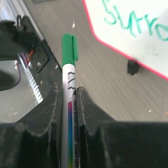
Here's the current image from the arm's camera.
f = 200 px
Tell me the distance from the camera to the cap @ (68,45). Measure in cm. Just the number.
17.1
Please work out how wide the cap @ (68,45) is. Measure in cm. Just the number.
1.3
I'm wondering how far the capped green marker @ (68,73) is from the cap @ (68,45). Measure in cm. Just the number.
3.3
